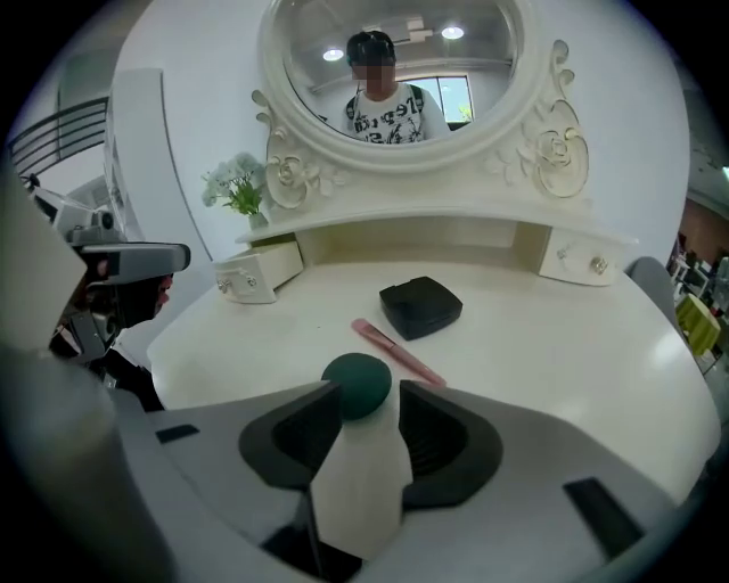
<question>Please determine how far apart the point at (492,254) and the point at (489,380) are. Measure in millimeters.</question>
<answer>I get 241 millimeters.</answer>
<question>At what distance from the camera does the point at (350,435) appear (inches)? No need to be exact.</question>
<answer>4 inches.</answer>
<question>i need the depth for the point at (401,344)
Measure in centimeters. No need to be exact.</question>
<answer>Looks like 15 centimeters.</answer>
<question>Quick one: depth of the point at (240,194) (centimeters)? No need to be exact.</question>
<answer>It's about 32 centimeters away.</answer>
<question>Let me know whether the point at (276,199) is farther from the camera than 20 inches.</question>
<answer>No.</answer>
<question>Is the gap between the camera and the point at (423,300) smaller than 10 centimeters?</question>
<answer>No.</answer>
